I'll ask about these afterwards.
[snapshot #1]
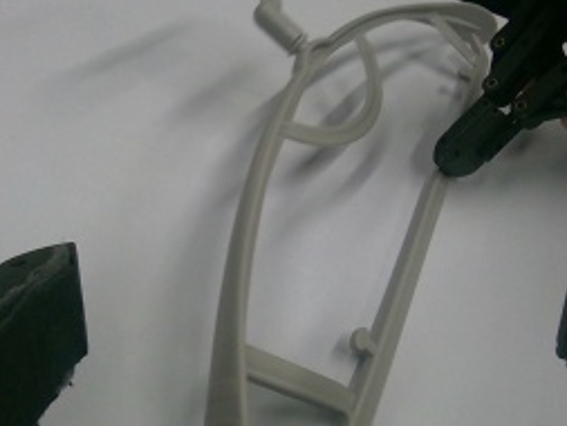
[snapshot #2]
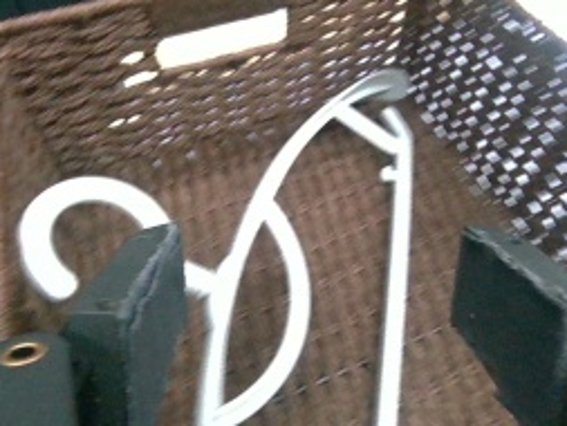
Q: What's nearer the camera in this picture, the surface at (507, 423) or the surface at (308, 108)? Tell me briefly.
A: The surface at (507, 423), it seems.
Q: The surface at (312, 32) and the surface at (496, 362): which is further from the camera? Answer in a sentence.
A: The surface at (312, 32) sits farther back.
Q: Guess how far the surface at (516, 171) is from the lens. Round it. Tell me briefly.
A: Somewhere near 0.30 meters.
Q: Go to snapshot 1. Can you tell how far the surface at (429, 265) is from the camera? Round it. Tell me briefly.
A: Roughly 0.24 meters.
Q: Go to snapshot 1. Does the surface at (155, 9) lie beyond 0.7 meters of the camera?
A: no
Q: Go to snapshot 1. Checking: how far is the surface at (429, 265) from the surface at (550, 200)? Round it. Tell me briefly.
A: Best guess: 0.11 meters.
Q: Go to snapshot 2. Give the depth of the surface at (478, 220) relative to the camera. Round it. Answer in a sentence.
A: I'd say 0.32 meters.
